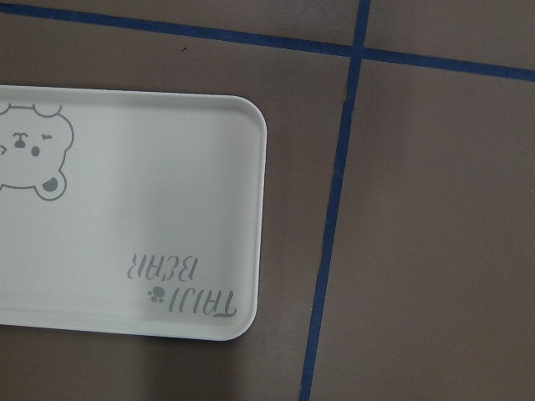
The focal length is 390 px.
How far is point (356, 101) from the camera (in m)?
0.356
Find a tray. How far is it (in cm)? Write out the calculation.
Position in the image: (132, 190)
Edges: (123, 333), (134, 92)
Size in the image = sqrt((134 - 123)^2 + (333 - 92)^2) = 241 px
True size: about 22.6 cm
Depth = focal length * true size / size in the image = 390 * 22.6 / 241 = 36.6 cm
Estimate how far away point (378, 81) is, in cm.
35.5
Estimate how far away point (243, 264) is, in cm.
36.1
